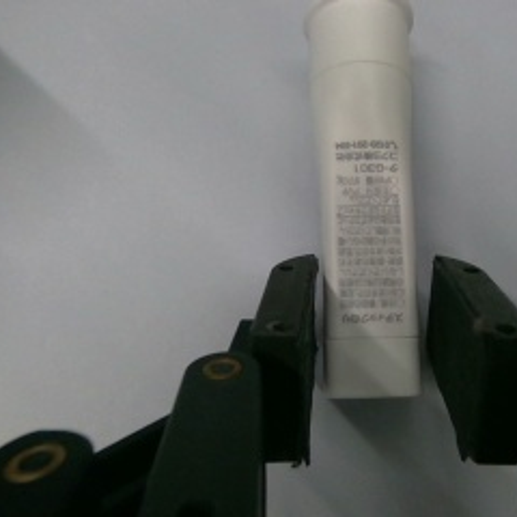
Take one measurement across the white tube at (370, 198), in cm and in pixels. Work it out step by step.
Actual span ≈ 1.6 cm
Opposite edges: (321, 200), (411, 198)
Apparent span = √((411 − 321)² + (200 − 198)²) = 90 px
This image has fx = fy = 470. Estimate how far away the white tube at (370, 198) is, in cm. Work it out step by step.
Distance from the camera = focal length × actual span ÷ apparent span = 470 × 1.6 ÷ 90 = 8.4 cm
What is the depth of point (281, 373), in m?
0.070
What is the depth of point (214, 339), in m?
0.116
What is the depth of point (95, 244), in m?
0.121
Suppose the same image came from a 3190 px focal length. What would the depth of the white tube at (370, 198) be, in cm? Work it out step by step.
Distance from the camera = focal length × actual span ÷ apparent span = 3190 × 1.6 ÷ 90 = 56.7 cm
